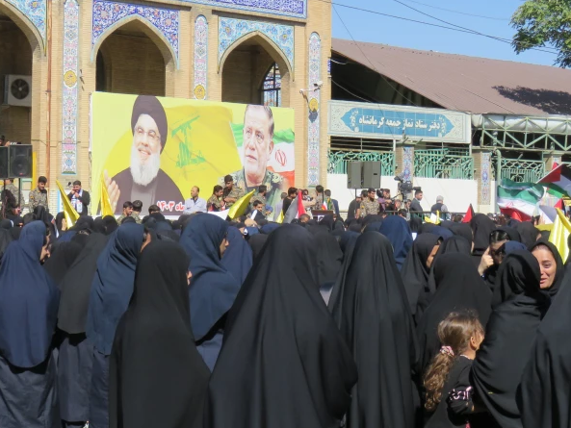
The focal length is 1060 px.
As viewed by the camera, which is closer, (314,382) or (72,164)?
(314,382)

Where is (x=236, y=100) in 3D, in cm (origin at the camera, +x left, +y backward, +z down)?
(112, -2404, -259)

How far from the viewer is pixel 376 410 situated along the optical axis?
434cm

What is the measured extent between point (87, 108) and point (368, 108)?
663 cm

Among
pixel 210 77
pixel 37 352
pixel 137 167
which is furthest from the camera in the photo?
pixel 210 77

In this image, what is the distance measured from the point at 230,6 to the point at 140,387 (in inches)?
679

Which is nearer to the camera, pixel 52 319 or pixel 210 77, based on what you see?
pixel 52 319

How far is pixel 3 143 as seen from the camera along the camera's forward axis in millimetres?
18108

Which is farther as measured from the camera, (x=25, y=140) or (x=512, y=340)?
(x=25, y=140)

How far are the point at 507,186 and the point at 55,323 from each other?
8.56 metres

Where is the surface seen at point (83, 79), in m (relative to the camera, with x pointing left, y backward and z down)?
(3.64, -18.94, -2.42)

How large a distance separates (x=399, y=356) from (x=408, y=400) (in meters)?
0.19

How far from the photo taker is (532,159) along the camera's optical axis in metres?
26.2

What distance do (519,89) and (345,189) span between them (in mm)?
8611

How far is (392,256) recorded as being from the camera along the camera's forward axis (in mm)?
4533

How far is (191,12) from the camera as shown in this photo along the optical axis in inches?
798

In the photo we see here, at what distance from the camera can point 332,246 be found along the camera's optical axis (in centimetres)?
721

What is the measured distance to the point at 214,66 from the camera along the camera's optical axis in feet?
67.4

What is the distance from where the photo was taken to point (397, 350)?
4.39 m

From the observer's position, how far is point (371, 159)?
2273 centimetres

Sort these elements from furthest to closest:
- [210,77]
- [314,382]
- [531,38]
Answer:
[531,38]
[210,77]
[314,382]

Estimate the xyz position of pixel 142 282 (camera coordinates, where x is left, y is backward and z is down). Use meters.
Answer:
(0.57, -4.23, 0.27)

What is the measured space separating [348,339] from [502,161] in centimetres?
2115
